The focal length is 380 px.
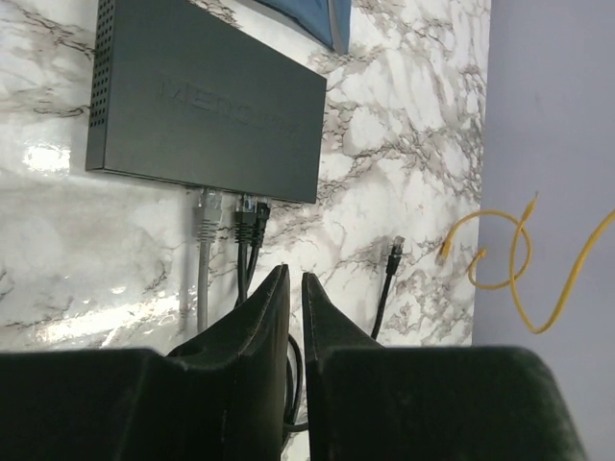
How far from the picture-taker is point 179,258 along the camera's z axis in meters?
0.238

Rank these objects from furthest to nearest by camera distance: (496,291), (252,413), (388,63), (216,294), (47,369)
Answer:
(496,291)
(388,63)
(216,294)
(252,413)
(47,369)

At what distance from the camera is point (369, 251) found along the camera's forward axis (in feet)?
1.341

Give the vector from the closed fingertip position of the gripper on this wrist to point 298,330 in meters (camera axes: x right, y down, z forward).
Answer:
(-0.004, 0.065, 0.180)

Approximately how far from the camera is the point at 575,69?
61.4 centimetres

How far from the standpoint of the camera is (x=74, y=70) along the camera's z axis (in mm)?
187

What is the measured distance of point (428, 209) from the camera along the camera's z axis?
51.3 centimetres

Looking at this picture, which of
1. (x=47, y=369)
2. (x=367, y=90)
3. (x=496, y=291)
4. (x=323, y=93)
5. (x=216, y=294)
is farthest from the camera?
(x=496, y=291)

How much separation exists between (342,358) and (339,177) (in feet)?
1.086

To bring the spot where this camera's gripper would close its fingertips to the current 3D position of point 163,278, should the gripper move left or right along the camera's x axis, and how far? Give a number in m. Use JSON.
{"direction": "left", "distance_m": 0.084}

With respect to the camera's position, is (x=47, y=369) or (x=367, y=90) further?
(x=367, y=90)

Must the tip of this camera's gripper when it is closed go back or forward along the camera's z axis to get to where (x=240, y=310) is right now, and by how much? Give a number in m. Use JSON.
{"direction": "back", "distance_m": 0.047}

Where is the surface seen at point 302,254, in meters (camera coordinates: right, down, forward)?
(-0.007, 0.017, 0.327)

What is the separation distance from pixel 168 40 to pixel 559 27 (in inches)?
27.56

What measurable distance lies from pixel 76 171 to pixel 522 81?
2.388 feet

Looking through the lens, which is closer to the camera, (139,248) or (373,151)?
(139,248)

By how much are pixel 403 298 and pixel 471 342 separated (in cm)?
34.0

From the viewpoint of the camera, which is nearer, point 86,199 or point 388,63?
point 86,199

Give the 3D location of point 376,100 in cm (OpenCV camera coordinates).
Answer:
(7.0, -14.3, 39.7)

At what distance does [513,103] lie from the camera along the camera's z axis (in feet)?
2.209

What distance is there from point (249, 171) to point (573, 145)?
617mm

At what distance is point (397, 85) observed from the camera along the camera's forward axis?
42.9cm

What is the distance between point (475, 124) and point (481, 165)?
0.080m

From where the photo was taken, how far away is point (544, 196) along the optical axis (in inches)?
25.51

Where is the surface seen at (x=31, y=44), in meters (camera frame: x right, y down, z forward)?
(-0.130, -0.089, 0.173)

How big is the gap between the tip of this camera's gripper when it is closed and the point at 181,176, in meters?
0.101

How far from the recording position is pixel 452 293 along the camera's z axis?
0.605m
